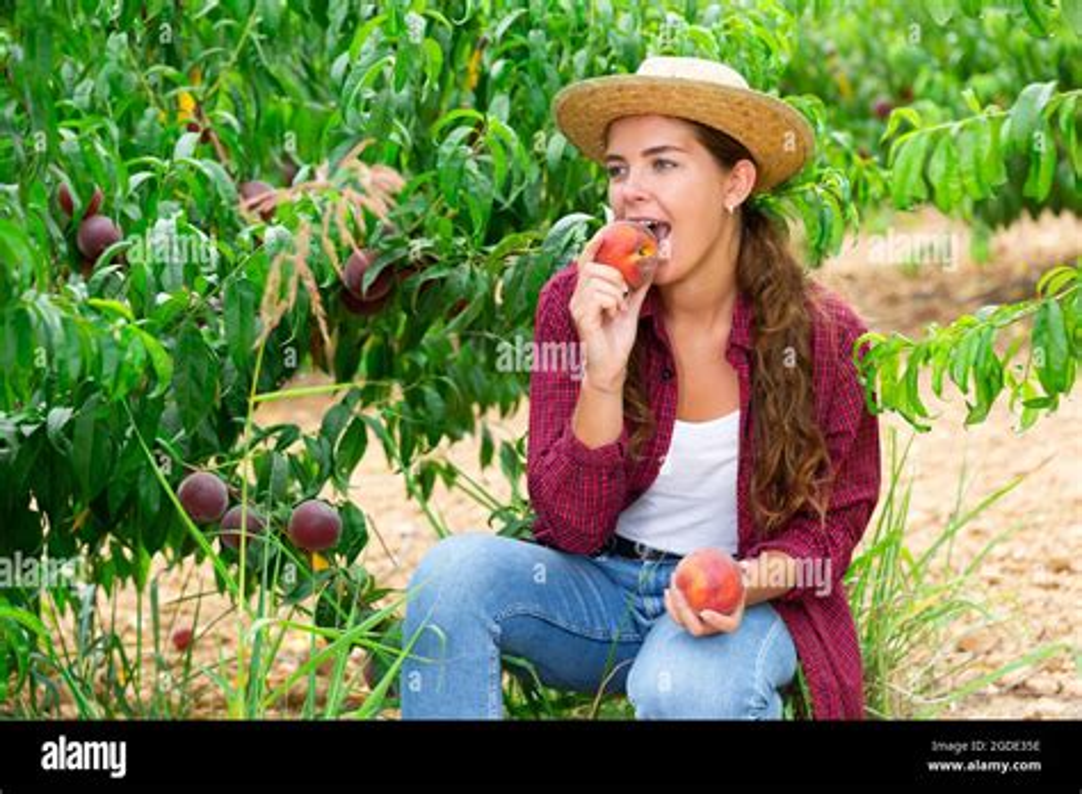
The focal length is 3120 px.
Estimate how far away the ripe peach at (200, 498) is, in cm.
547.2
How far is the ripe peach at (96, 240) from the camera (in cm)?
562.5
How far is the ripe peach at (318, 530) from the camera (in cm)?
553.2
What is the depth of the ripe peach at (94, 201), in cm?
573.1
